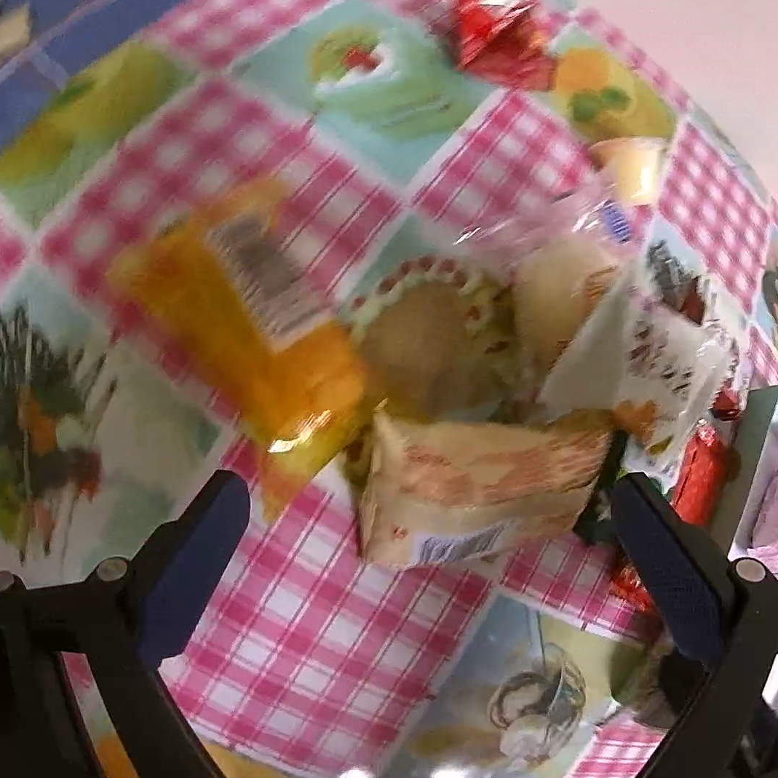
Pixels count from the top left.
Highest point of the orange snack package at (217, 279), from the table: 4 centimeters
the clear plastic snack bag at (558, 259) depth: 17 centimeters
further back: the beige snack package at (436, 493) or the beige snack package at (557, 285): the beige snack package at (557, 285)
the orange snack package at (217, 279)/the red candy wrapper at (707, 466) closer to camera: the orange snack package
